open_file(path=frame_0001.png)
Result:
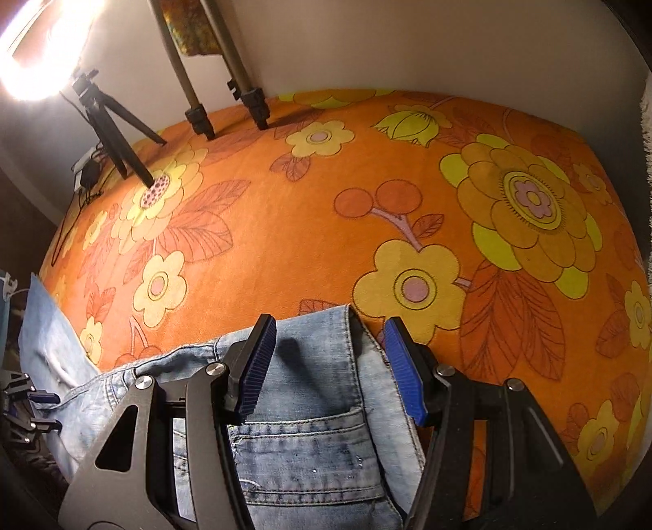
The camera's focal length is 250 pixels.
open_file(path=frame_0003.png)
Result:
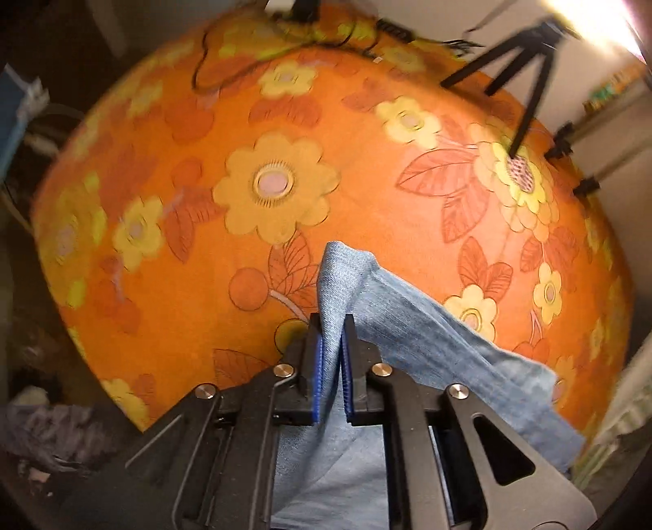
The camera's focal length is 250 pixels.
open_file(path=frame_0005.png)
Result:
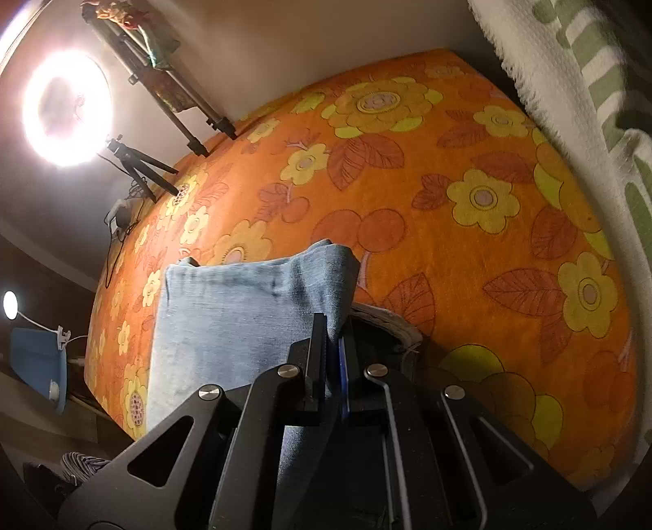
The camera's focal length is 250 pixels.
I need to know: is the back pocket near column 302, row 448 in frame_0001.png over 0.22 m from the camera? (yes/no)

No.

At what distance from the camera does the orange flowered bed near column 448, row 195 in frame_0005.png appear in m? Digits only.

0.192

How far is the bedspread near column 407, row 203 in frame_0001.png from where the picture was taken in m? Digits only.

0.172

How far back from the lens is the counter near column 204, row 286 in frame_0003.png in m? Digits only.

0.195

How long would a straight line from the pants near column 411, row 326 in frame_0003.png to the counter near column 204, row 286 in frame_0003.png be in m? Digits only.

0.168

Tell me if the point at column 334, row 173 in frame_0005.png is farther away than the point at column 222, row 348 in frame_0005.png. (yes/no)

Yes.

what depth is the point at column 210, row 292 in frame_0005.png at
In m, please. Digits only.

0.178

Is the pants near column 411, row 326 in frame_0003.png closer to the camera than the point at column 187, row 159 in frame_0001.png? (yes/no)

Yes.

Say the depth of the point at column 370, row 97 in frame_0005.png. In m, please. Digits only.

0.305

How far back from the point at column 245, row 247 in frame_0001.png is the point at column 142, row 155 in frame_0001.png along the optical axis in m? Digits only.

0.145

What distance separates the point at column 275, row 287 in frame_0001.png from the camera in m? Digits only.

0.160

